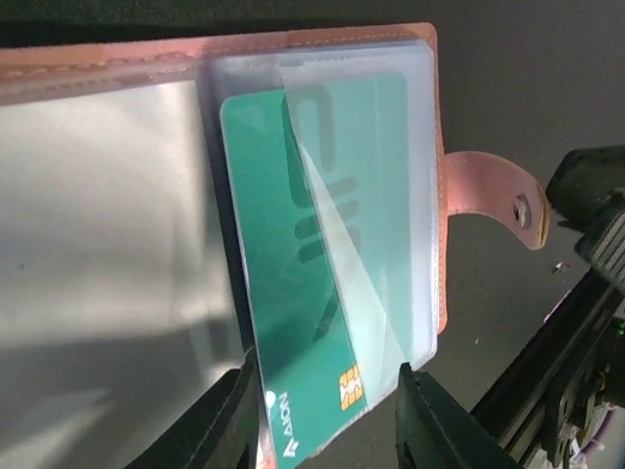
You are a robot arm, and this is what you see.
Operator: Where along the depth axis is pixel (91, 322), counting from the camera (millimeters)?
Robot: 79
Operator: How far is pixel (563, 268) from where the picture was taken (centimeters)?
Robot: 27.9
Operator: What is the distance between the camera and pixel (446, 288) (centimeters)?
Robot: 17.8
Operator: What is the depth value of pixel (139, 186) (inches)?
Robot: 3.2
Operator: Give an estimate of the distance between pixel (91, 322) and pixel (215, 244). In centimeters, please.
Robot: 2.6
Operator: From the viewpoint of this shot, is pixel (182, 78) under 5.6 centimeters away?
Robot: No
